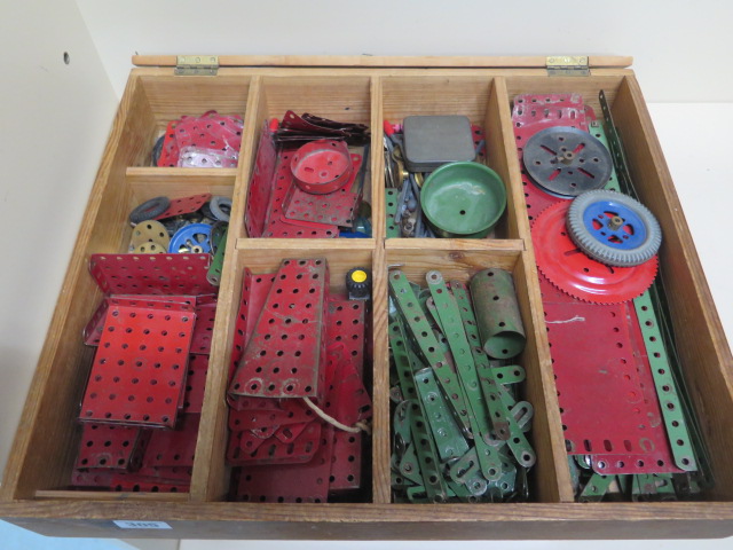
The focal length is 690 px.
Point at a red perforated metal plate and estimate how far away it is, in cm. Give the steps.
Location: (288, 336)
Edge pixels: (268, 395), (312, 259)
Apparent size = sqrt((312 - 268)^2 + (395 - 259)^2) = 143 px
Actual size ≈ 9.6 cm
Depth = focal length * actual size / apparent size = 690 * 9.6 / 143 = 46.3 cm
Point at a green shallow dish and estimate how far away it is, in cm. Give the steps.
Location: (463, 199)
Edge pixels: (420, 204), (505, 195)
Apparent size = sqrt((505 - 420)^2 + (204 - 195)^2) = 85 px
Actual size ≈ 6.7 cm
Depth = focal length * actual size / apparent size = 690 * 6.7 / 85 = 54.4 cm
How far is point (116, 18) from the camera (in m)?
0.566
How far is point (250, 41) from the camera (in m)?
0.585
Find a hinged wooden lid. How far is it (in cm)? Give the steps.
Location: (377, 62)
Edge pixels: (133, 59), (631, 62)
Apparent size = sqrt((631 - 133)^2 + (62 - 59)^2) = 498 px
Actual size ≈ 40.8 cm
Depth = focal length * actual size / apparent size = 690 * 40.8 / 498 = 56.5 cm
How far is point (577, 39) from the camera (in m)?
0.580
